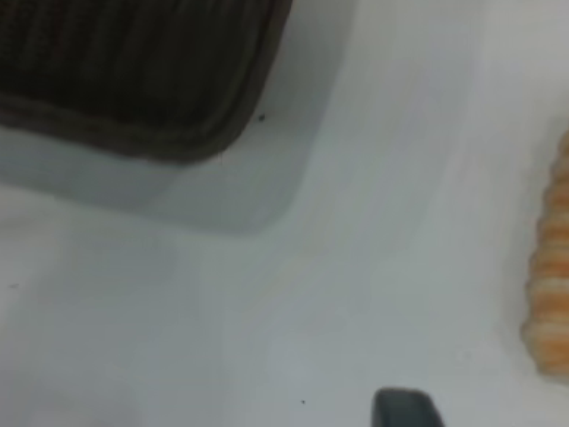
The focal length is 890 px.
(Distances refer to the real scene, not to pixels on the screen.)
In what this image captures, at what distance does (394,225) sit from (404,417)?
0.40 metres

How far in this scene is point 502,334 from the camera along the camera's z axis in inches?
18.65

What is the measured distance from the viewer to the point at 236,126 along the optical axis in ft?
1.46

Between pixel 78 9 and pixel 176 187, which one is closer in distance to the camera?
pixel 176 187

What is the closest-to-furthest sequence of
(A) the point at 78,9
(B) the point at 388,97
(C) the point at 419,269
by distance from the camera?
1. (C) the point at 419,269
2. (B) the point at 388,97
3. (A) the point at 78,9

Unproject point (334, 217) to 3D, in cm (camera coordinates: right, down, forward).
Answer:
(2.9, 0.2, 51.4)

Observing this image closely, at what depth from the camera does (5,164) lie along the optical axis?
56.6cm

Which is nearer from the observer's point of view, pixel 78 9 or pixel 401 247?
pixel 401 247

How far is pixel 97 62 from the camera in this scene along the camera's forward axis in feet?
1.86

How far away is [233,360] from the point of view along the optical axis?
19.43 inches

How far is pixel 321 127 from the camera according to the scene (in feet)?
1.76

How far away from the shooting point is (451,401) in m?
0.47

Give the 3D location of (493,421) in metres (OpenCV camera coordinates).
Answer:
(0.106, 0.106, 0.459)

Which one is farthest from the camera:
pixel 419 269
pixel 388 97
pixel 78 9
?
pixel 78 9

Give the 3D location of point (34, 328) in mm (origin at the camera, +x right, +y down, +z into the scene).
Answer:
(-149, 68, 522)

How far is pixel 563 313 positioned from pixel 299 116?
19.5 cm

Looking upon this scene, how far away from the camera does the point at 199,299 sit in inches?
20.08

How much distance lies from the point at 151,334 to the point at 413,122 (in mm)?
196

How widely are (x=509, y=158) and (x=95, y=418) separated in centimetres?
27.4

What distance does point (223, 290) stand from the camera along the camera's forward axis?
0.51 meters

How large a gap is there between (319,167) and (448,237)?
0.09 metres

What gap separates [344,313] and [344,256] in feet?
0.11

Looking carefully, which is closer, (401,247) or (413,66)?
(401,247)
